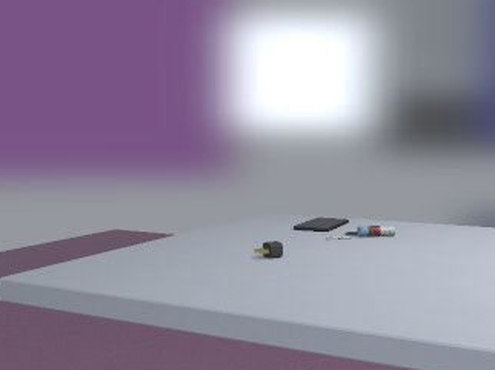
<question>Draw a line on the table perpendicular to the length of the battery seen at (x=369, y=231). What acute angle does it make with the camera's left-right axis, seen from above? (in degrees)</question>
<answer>83 degrees</answer>
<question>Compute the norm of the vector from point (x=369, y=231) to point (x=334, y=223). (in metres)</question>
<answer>0.147 meters</answer>
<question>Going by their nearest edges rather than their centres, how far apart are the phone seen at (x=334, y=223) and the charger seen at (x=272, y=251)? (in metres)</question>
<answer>0.262 meters</answer>
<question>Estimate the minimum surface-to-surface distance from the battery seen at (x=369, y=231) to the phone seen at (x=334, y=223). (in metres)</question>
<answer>0.072 meters</answer>
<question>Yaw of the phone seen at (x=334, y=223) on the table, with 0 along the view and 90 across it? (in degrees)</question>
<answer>26 degrees</answer>
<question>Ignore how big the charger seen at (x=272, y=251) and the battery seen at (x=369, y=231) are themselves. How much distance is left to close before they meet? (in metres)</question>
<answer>0.240 meters</answer>
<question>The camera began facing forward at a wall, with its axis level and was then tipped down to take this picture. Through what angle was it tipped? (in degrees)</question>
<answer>4 degrees</answer>
